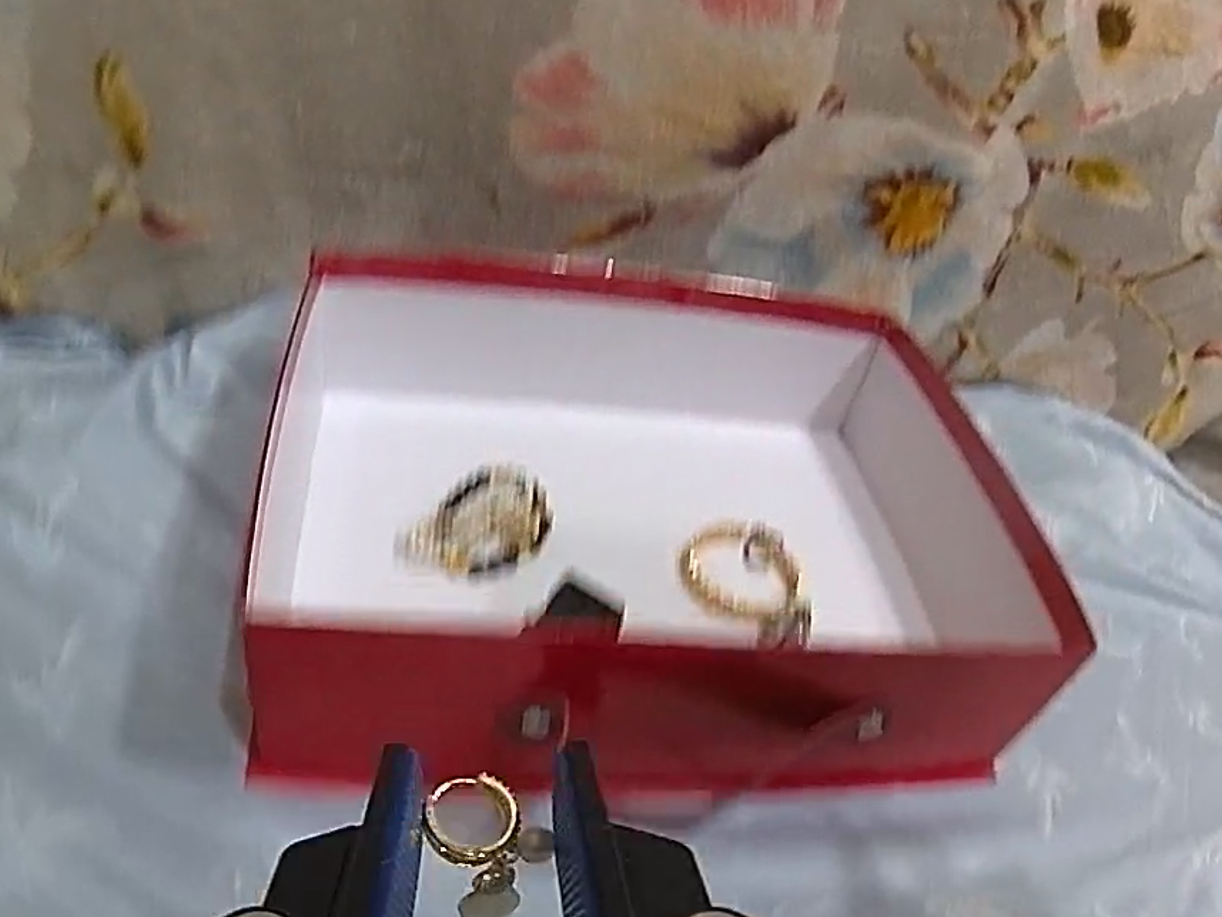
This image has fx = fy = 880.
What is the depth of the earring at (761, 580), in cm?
43.0
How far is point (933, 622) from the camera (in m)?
0.403
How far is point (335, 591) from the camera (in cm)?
37.4
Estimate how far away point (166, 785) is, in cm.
29.5
